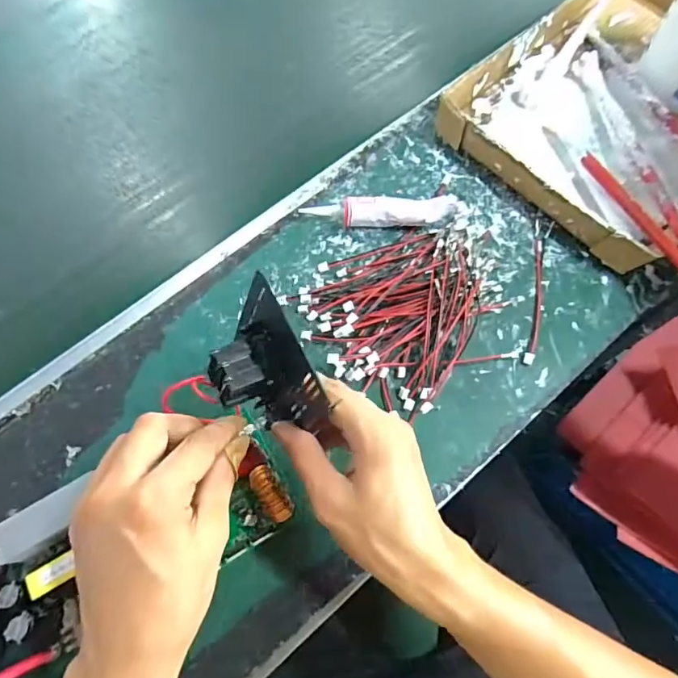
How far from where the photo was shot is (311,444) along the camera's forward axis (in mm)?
277

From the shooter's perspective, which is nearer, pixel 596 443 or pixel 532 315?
pixel 532 315

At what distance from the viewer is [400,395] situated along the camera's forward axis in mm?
366

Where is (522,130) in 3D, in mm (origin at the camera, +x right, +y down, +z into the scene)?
(182, -207, 463)

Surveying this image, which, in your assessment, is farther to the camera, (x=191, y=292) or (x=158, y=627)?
(x=191, y=292)

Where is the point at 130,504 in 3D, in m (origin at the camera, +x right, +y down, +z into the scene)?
(-0.100, 0.079, 0.222)

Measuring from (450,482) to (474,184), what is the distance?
273 mm

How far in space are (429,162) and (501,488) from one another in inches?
14.53

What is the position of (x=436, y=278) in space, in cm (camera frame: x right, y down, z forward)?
(7.9, -4.9, 38.0)

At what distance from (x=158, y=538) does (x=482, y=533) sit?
0.411 meters

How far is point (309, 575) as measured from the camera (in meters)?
0.329

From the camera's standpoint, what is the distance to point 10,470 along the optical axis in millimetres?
356

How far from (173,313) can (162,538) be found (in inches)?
8.77

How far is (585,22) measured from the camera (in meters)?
0.482

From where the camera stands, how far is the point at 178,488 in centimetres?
23.4

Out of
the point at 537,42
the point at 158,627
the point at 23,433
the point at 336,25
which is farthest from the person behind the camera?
the point at 336,25

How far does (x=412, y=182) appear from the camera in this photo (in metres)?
0.443

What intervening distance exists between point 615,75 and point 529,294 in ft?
0.902

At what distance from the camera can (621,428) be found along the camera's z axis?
82.9cm

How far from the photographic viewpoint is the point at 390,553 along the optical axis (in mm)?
249

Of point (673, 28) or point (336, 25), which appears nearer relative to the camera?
point (673, 28)

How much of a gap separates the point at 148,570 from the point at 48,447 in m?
0.204

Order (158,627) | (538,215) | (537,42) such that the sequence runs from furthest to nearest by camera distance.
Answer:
(537,42), (538,215), (158,627)
